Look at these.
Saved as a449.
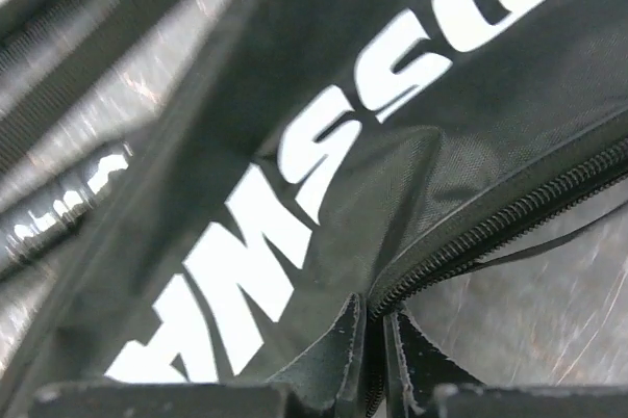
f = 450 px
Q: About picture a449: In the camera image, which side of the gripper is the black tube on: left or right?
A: left
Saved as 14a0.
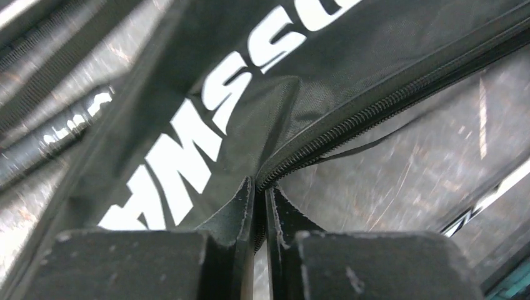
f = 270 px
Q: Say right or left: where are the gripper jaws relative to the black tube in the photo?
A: right
